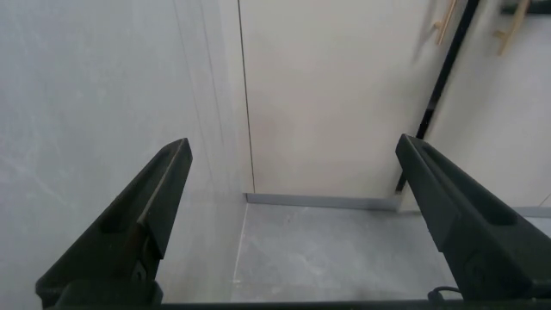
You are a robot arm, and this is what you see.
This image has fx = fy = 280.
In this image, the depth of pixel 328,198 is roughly 35.0 in.
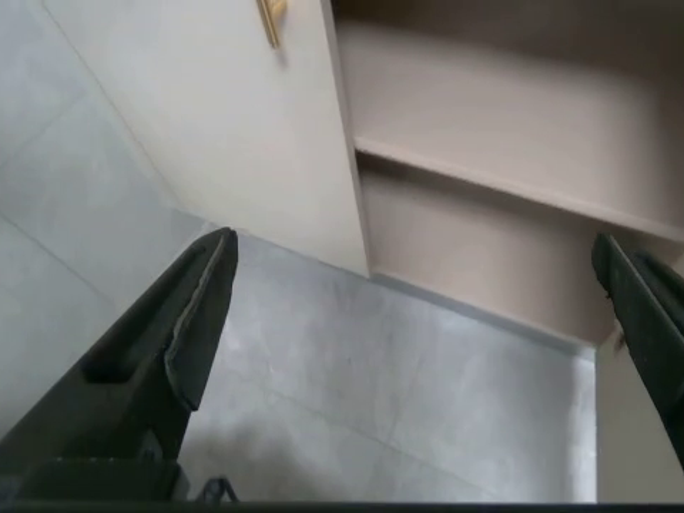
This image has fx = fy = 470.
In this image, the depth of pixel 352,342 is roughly 34.1 in.
